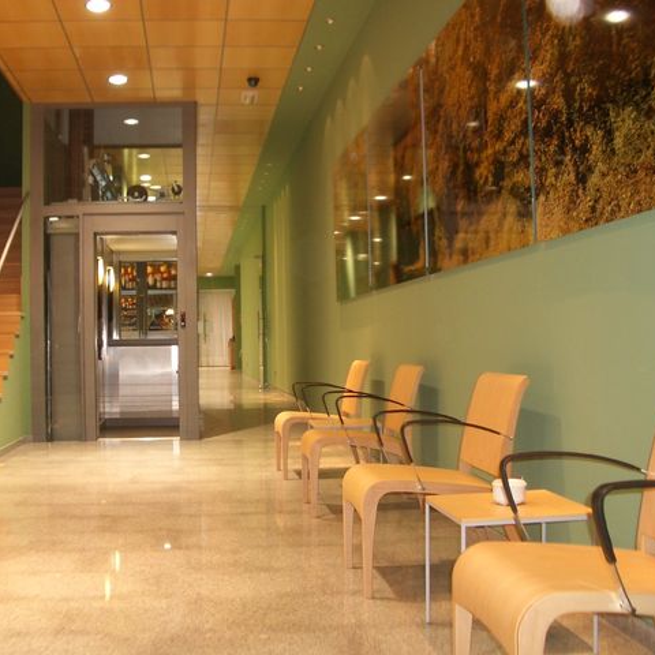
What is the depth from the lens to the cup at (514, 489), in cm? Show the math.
Edge pixels: (491, 490), (526, 490)
Physical size across the line of sight ≈ 11.8 cm
Size in the image = 526 - 491 = 35 px
Focal length ≈ 880 px
Depth = focal length · physical size / size in the image = 880 · 11.8 / 35 = 296.7 cm
